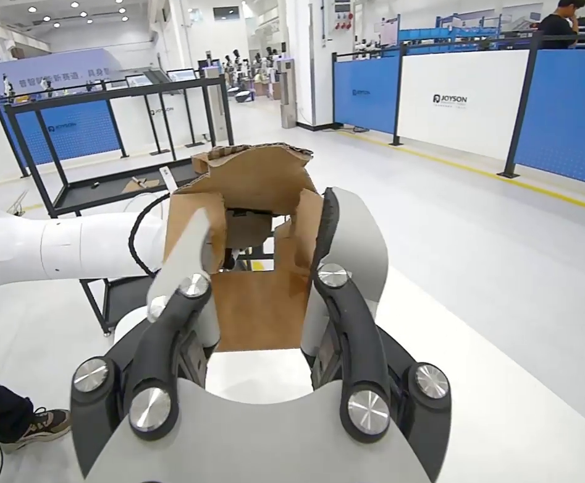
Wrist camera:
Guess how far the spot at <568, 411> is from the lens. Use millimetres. 408 millimetres
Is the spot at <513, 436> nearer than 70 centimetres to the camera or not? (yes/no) yes
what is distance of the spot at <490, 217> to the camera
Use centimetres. 214 centimetres
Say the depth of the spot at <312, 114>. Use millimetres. 4538 millimetres
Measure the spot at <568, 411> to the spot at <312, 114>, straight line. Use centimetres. 467 centimetres
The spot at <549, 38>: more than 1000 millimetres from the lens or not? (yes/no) yes
